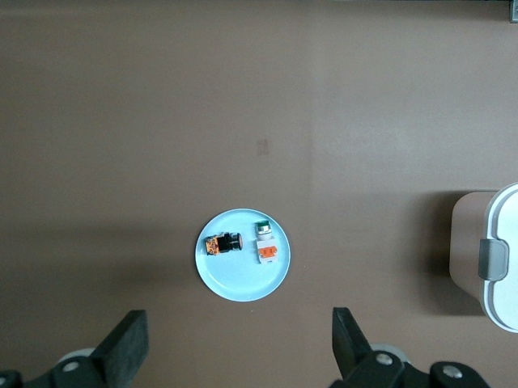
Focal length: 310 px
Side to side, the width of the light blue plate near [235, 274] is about 18.5 centimetres.
